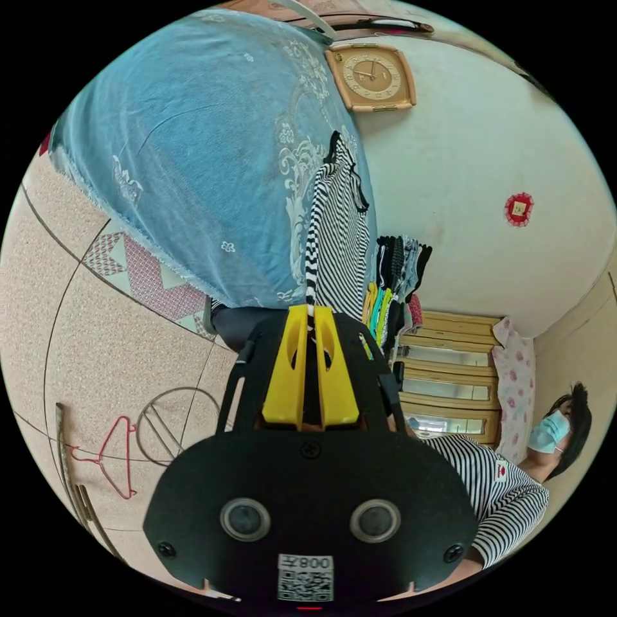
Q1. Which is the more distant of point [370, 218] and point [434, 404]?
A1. point [434, 404]

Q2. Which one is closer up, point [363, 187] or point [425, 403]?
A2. point [363, 187]

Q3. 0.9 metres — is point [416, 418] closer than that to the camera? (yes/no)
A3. No.

